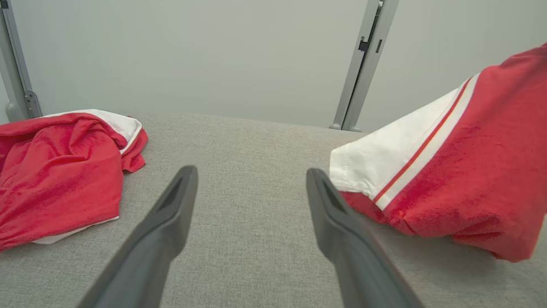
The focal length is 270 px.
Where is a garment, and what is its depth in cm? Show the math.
Position in the image: (463, 172)
Endpoints: (447, 93), (532, 253)
Apparent size = sqrt((532 - 447)**2 + (253 - 93)**2) = 181 px
True size ~ 15.3 cm
Distance from the camera = focal length * true size / apparent size = 270 * 15.3 / 181 = 22.8 cm
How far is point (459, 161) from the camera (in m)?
0.23
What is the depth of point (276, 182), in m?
0.33
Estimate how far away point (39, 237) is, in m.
0.21
